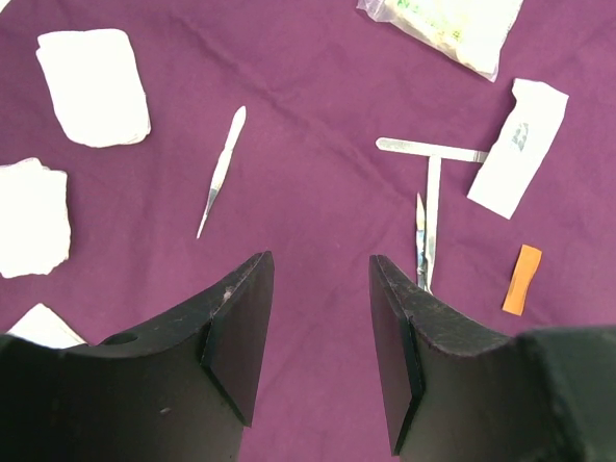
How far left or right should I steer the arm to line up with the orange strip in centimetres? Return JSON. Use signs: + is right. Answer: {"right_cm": 17.6}
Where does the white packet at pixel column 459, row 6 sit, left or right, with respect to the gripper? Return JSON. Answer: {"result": "right"}
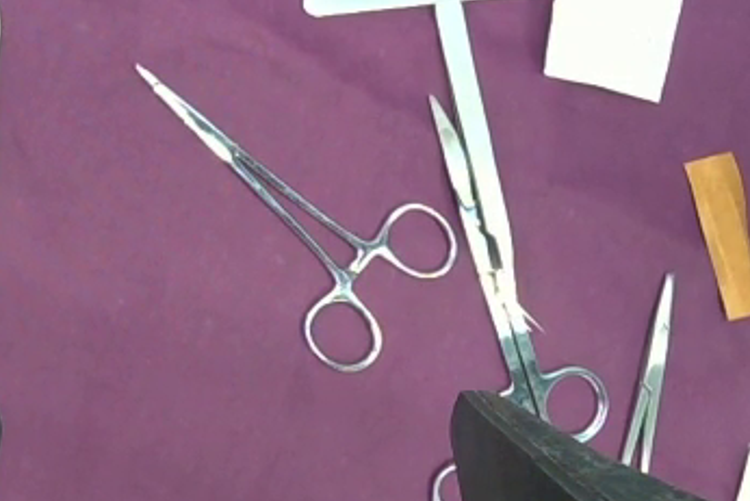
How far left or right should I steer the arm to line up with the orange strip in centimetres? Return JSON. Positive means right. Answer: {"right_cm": 17.7}
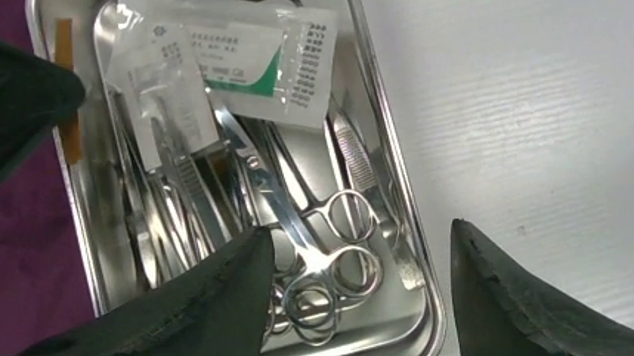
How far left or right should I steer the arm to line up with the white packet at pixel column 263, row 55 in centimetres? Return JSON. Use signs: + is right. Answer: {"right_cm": -5.3}
